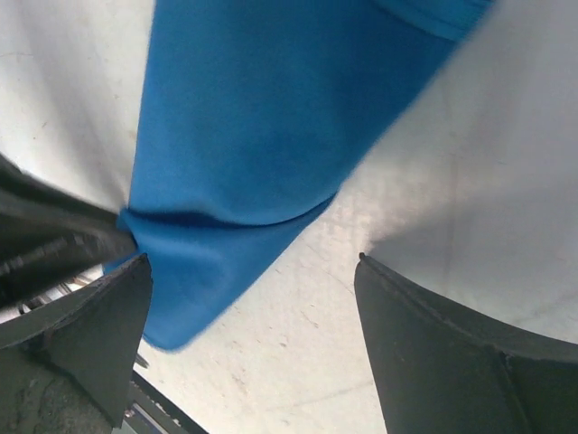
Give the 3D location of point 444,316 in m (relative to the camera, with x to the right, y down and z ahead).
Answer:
(0.035, 0.022, 0.091)

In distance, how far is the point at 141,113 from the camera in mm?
176

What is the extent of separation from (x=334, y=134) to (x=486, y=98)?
0.140 feet

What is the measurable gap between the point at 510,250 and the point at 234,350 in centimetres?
17.8

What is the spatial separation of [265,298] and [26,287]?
13.5cm

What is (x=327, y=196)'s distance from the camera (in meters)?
0.147

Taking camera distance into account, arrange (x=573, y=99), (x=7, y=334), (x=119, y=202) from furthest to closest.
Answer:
(x=119, y=202)
(x=573, y=99)
(x=7, y=334)

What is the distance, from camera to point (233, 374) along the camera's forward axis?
0.860 ft

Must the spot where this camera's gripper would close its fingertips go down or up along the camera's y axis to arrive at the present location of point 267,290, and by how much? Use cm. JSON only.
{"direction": "down", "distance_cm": 2.1}

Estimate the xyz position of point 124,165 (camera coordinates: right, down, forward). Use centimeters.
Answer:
(-10.2, -3.2, 23.3)

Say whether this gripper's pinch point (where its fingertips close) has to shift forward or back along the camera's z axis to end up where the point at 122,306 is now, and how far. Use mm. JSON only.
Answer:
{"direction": "back", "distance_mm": 40}

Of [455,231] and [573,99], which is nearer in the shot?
[573,99]

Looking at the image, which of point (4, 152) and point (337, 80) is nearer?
point (337, 80)

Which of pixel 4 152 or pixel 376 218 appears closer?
pixel 376 218

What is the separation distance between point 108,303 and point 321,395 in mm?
146

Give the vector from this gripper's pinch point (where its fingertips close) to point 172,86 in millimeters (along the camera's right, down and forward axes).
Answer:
(-32, -69, 3)

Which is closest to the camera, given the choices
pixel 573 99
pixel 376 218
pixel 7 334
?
pixel 7 334

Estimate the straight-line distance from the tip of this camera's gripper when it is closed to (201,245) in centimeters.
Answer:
4.2

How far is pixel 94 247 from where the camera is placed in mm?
218

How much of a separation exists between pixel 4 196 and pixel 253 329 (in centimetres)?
15.1

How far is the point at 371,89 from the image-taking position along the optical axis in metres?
0.115

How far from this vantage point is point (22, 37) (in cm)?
24.4

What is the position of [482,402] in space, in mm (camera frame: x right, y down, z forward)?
(33, 32, 69)

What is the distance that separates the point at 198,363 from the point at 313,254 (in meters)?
0.173

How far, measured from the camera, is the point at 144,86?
16.5 cm

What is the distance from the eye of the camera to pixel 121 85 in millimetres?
200

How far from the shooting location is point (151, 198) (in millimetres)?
194
